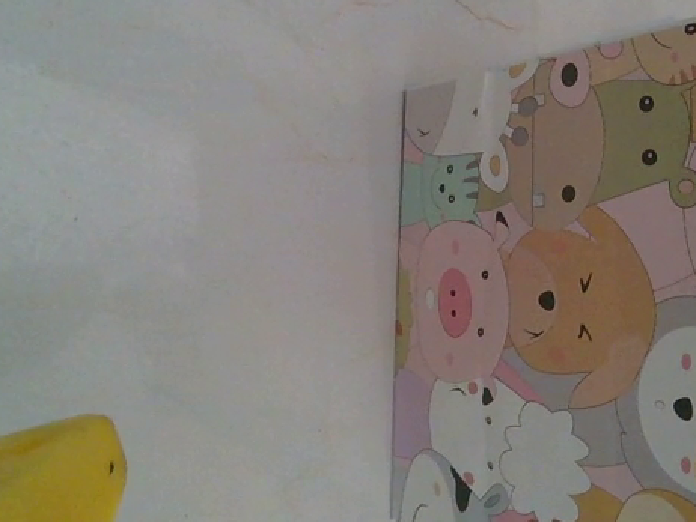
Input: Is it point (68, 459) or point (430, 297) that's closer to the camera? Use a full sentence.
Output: Between point (68, 459) and point (430, 297), the one that comes first in depth is point (68, 459).
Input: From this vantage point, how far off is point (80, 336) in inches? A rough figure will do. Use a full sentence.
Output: From where the picture was taken, point (80, 336) is about 8 inches away.
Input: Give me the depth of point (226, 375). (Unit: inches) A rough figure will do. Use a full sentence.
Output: The distance from the camera to point (226, 375) is 9 inches.
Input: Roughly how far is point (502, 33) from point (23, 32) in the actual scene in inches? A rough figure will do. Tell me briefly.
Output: Straight-line distance, point (502, 33) to point (23, 32): 9 inches.
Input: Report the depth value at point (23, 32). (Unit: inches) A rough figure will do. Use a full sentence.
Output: From where the picture was taken, point (23, 32) is about 7 inches away.
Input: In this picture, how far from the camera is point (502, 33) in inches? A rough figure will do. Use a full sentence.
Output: The range from the camera to point (502, 33) is 13 inches.
